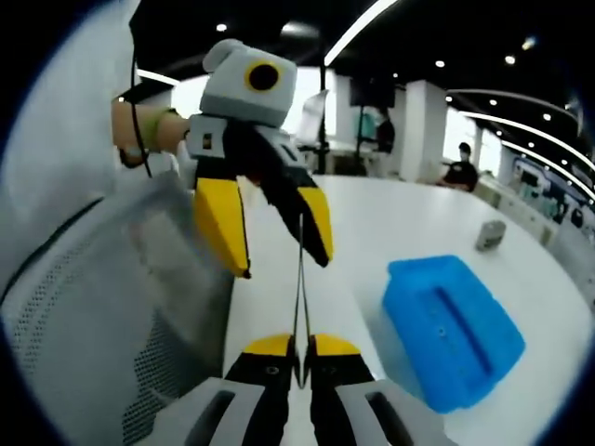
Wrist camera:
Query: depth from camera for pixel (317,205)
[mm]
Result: 128 millimetres
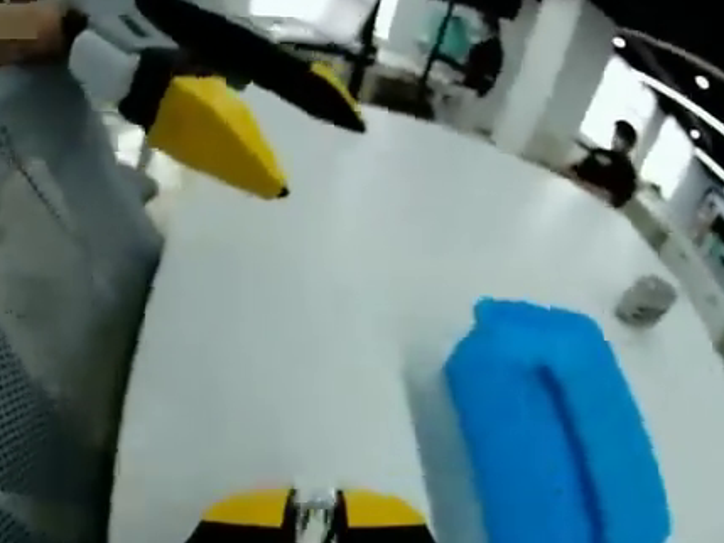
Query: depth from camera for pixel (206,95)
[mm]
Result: 88 millimetres
